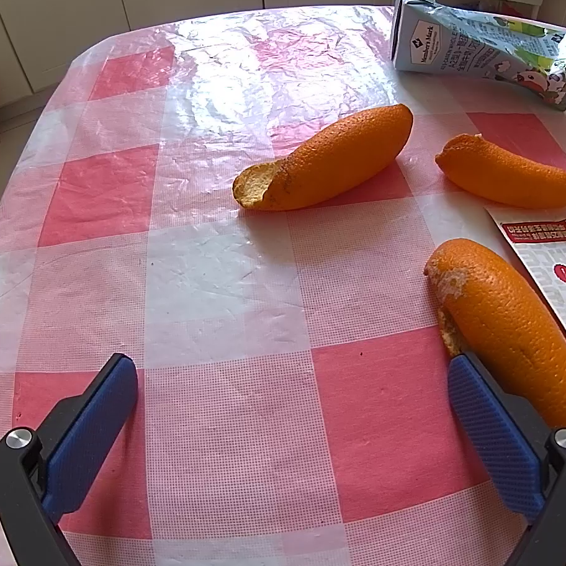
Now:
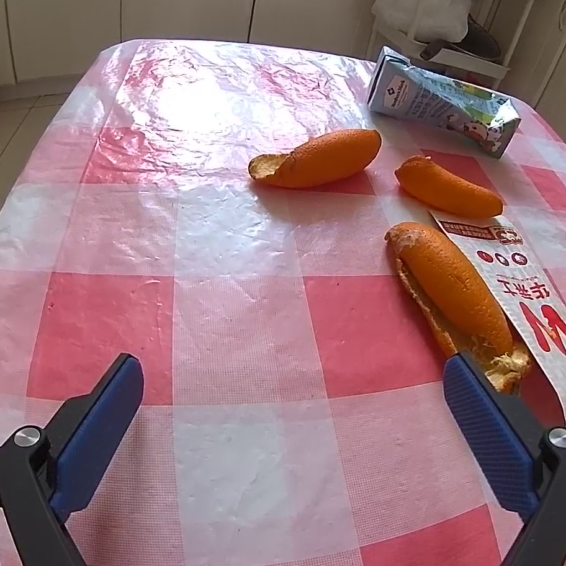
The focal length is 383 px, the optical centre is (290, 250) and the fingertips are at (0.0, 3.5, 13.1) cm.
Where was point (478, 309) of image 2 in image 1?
[552, 396]
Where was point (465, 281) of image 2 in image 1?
[534, 354]
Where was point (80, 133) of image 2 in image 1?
[41, 175]
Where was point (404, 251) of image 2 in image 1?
[448, 302]
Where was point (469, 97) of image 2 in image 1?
[518, 36]
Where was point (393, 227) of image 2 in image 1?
[435, 254]
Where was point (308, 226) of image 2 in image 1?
[319, 265]
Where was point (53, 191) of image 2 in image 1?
[12, 262]
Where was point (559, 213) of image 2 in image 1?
out of view
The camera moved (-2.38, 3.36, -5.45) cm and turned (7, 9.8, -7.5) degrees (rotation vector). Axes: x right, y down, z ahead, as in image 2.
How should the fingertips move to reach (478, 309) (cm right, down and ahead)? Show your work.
Same point in image 1: (552, 396)
Lens distortion: too large to triangulate
Estimated depth: about 14.4 cm
Right of the camera: about 7.8 cm
Down from the camera: about 2.5 cm
From the fingertips = (right, down, depth) - fingertips = (7.8, 2.5, 14.4) - (0.0, 3.5, 13.1) = (7.8, -1.0, 1.3) cm
Between the fingers? no
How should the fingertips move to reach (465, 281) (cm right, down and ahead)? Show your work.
Same point in image 1: (534, 354)
Lens distortion: too large to triangulate
Estimated depth: about 15.2 cm
Right of the camera: about 7.5 cm
Down from the camera: about 1.3 cm
From the fingertips = (right, down, depth) - fingertips = (7.5, 1.3, 15.2) - (0.0, 3.5, 13.1) = (7.5, -2.2, 2.1) cm
Between the fingers? no
